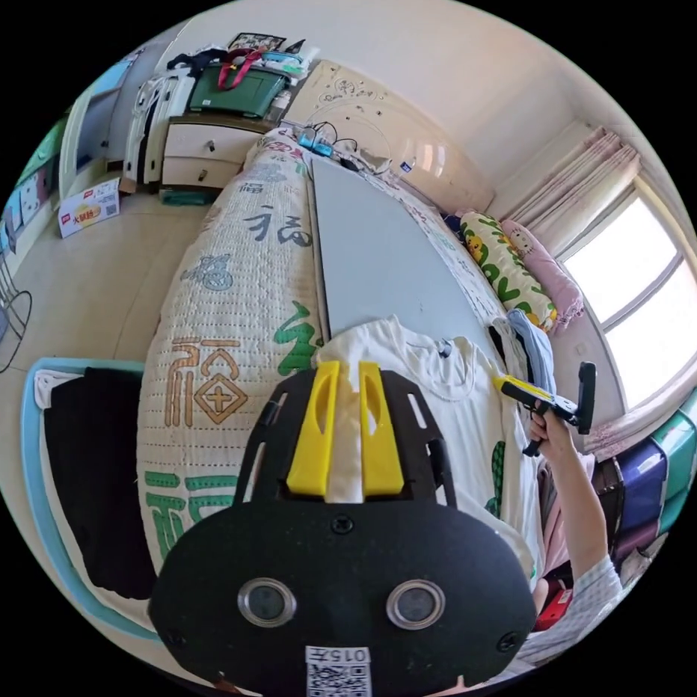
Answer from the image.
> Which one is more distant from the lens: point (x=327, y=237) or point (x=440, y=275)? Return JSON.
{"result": "point (x=440, y=275)"}
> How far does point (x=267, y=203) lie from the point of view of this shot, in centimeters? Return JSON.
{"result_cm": 32.9}
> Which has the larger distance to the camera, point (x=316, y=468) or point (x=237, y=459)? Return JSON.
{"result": "point (x=237, y=459)"}
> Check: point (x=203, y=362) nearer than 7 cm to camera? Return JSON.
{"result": false}
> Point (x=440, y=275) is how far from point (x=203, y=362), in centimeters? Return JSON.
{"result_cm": 57.4}
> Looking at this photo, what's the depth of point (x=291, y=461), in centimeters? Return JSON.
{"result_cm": 6.6}
